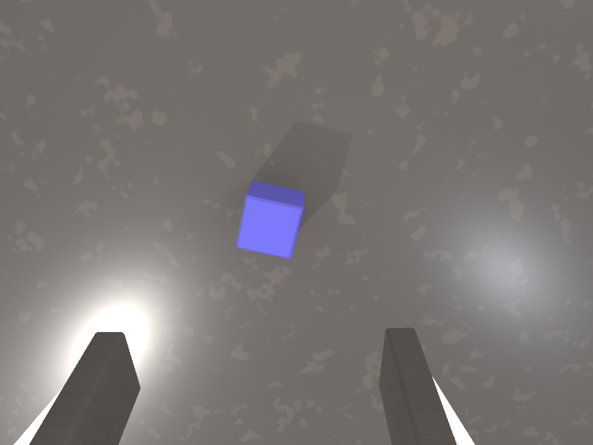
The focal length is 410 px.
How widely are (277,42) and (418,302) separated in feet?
0.447

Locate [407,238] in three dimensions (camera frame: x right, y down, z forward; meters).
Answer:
(0.051, 0.007, 0.188)

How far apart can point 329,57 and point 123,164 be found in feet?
0.324

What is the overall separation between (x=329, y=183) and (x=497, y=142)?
2.85 inches

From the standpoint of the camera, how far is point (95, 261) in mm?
196

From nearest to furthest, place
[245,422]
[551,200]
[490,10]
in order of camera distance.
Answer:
[490,10], [551,200], [245,422]

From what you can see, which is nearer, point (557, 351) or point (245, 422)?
point (557, 351)

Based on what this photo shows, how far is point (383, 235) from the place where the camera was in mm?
188

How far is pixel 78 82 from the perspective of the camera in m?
0.165

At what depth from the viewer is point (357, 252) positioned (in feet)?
0.628

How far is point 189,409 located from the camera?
0.753ft

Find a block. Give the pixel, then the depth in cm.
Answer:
(270,219), 16.1 cm

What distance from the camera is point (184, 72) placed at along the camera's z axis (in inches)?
6.42

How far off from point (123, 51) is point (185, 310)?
0.121 metres

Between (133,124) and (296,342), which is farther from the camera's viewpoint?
(296,342)

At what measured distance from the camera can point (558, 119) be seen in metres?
0.167

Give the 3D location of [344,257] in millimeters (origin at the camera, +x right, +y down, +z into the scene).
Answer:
(23, 17, 192)

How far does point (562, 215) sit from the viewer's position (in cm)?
18.3
